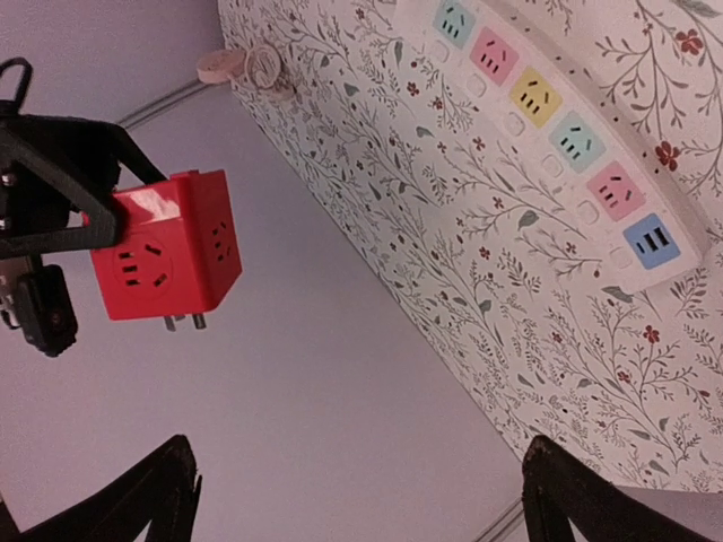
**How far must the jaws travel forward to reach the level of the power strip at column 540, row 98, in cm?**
18.9 centimeters.

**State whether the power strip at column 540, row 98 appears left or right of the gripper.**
Right.

